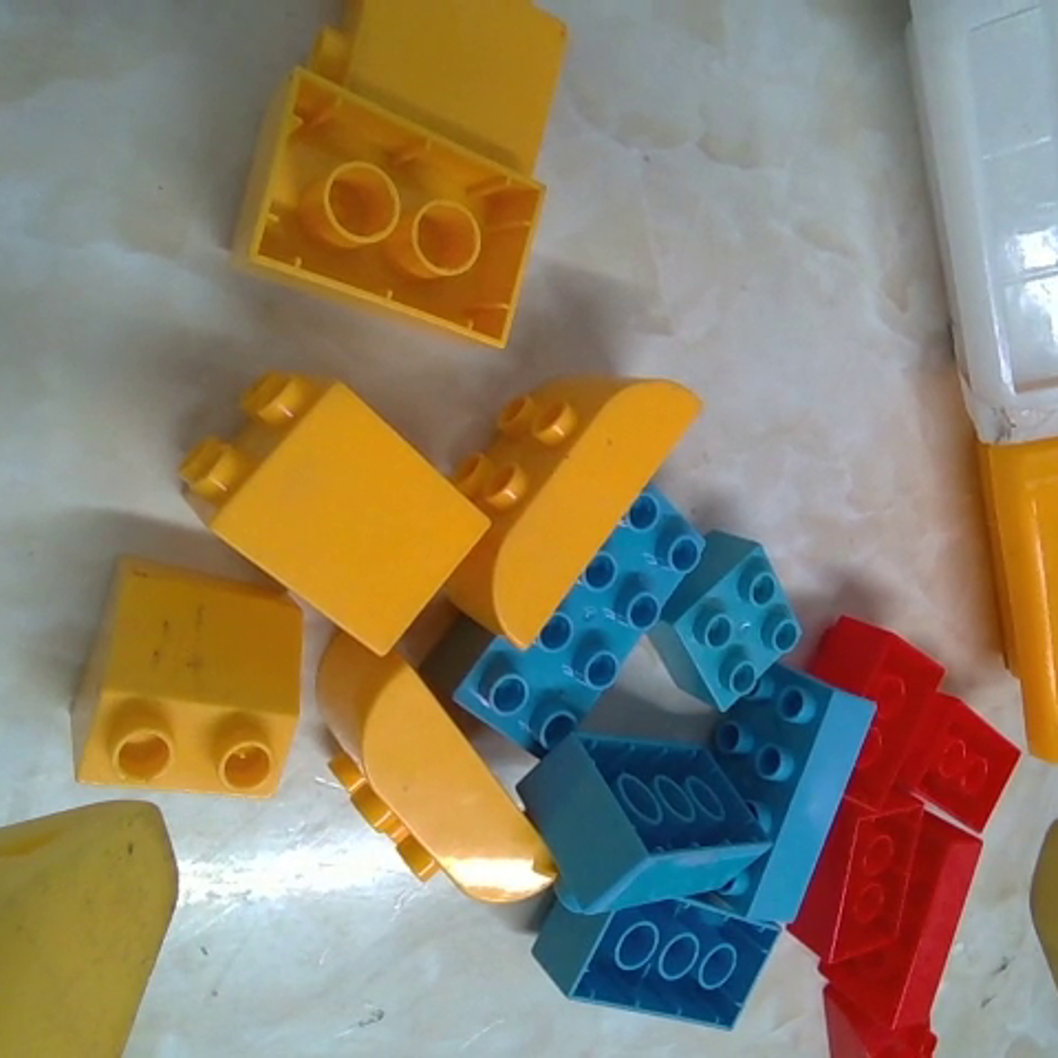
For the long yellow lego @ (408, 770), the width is 0.9 inches.
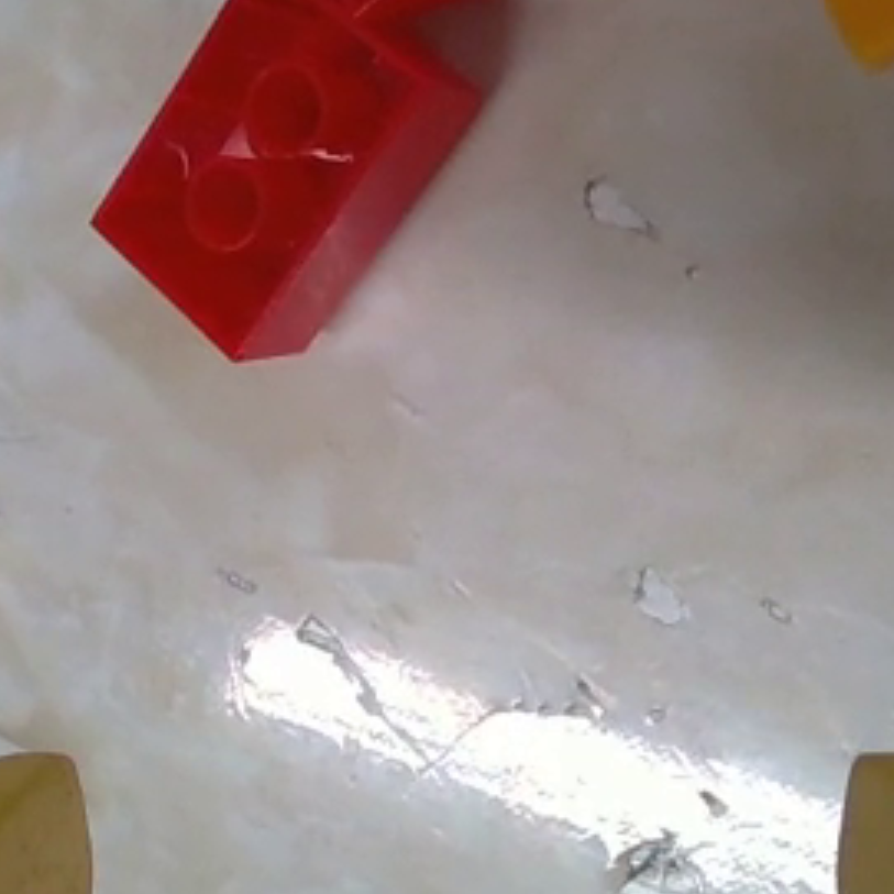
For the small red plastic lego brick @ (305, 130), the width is 1.4 inches.
